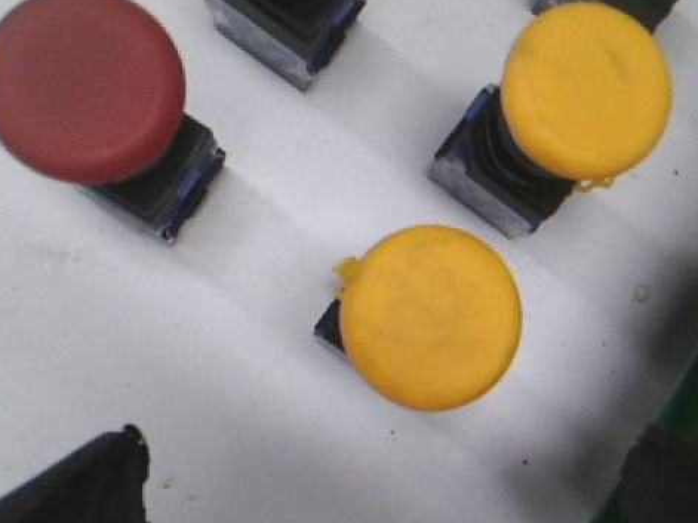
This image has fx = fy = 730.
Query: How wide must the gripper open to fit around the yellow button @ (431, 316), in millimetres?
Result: About 38 millimetres.
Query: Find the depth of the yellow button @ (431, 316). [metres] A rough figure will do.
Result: About 0.15 metres.
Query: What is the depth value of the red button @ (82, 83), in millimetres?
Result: About 141 millimetres.
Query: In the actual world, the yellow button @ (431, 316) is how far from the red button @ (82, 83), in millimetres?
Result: About 82 millimetres.
